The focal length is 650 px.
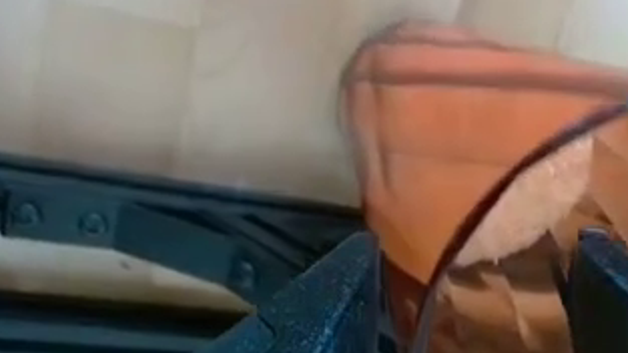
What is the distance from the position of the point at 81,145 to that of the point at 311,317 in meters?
0.200

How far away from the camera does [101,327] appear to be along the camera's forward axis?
0.260 m

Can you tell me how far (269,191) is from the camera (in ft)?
0.896

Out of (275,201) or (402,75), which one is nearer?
(402,75)

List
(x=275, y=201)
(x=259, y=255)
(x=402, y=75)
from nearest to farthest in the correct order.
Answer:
(x=402, y=75) → (x=259, y=255) → (x=275, y=201)

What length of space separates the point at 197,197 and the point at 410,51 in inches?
3.97

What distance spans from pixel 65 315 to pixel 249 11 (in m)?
0.133

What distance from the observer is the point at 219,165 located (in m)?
0.265

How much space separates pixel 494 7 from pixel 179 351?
0.187 metres

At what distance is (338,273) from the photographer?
88mm

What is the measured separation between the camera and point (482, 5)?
0.839 feet

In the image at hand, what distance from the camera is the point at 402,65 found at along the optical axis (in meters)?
0.205

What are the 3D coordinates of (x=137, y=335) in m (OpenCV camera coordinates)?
(-0.066, 0.061, 0.263)

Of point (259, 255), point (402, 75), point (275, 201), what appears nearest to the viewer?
point (402, 75)

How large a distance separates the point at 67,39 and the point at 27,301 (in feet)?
0.331

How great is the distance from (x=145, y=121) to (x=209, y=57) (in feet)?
0.112

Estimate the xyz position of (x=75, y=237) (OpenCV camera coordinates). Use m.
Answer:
(-0.081, 0.021, 0.239)

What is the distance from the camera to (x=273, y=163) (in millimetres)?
268

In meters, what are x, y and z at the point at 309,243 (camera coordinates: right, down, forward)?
(-0.001, 0.025, 0.252)

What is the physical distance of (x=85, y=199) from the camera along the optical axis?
23.9 centimetres

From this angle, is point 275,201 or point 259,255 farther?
point 275,201

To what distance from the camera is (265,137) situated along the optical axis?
0.264 m
